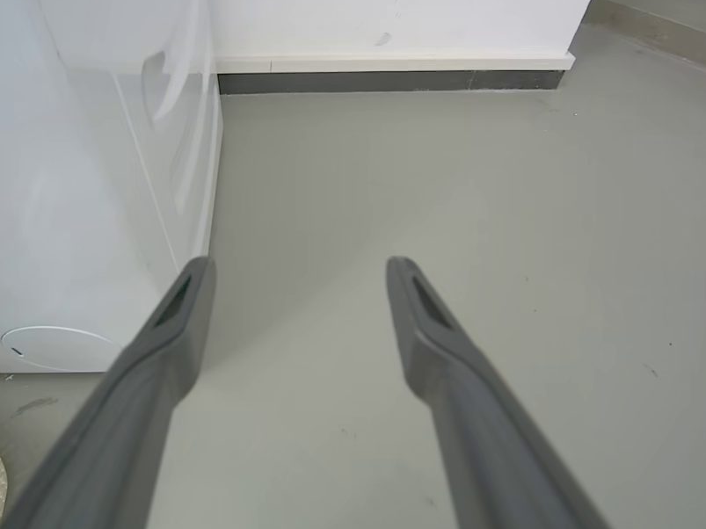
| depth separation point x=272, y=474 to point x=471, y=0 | 30.2 cm. |
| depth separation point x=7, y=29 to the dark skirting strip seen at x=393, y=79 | 67.9 cm. |
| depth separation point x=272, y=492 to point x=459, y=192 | 28.0 cm. |
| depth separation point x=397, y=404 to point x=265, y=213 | 15.3 cm. |
